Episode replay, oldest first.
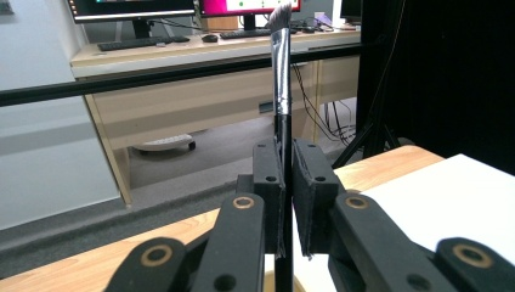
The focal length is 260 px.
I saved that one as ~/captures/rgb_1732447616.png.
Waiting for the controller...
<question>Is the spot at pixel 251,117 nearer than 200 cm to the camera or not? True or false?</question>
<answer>True</answer>
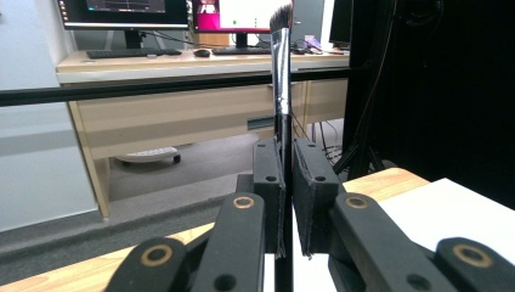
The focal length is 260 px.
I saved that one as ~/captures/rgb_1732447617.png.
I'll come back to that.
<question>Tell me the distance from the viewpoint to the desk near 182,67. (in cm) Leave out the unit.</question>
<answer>118.4</answer>
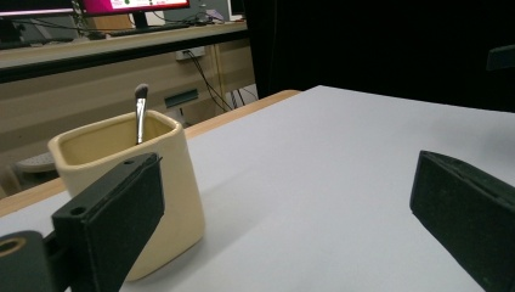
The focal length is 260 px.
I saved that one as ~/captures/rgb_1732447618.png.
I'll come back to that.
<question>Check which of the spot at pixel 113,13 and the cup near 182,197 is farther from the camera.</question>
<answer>spot at pixel 113,13</answer>
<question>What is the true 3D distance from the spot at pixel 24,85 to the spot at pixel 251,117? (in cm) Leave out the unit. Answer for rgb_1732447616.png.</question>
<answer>99.0</answer>
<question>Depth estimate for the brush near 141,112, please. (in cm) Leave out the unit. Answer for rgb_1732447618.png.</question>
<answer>22.8</answer>
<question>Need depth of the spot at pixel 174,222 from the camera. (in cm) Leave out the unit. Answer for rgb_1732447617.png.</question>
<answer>133.3</answer>
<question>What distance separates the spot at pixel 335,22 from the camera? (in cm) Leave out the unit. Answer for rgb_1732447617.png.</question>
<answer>216.7</answer>
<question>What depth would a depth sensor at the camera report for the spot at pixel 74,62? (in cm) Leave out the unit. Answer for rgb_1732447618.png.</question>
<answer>89.6</answer>
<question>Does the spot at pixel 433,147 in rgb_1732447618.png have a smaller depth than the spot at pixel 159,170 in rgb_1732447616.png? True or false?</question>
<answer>True</answer>
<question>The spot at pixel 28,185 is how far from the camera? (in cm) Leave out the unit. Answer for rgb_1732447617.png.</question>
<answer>110.6</answer>
